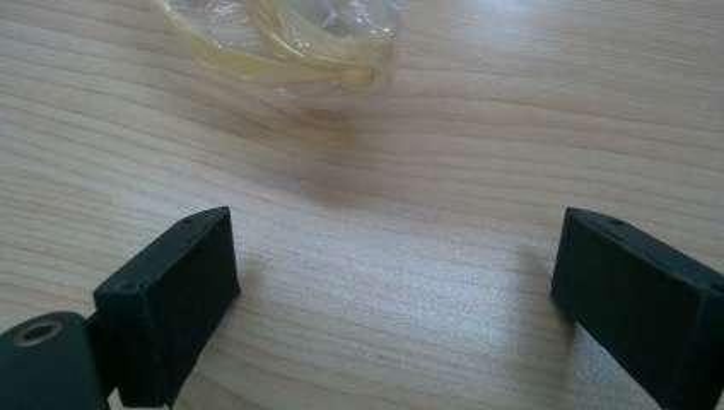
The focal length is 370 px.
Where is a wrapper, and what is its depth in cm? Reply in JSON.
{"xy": [291, 40], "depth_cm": 10.5}
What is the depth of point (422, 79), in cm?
13.6
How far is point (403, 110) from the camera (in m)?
0.129
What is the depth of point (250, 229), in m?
0.109
